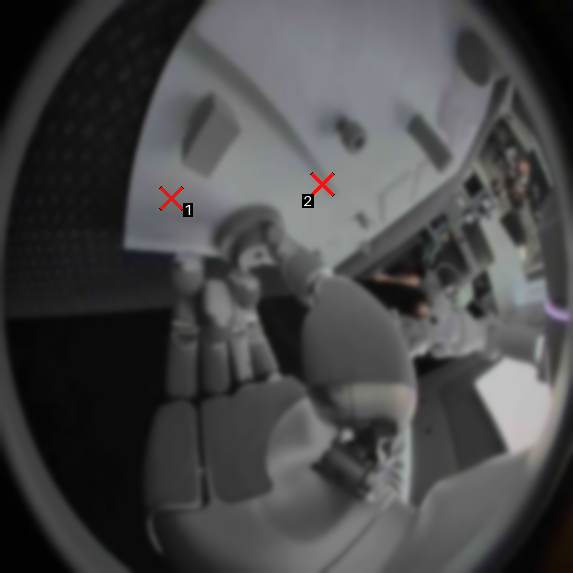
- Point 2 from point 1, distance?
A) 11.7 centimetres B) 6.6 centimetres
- A
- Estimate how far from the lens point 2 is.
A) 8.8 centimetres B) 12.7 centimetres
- B
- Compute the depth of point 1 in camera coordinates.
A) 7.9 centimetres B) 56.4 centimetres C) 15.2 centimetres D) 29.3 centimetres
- A
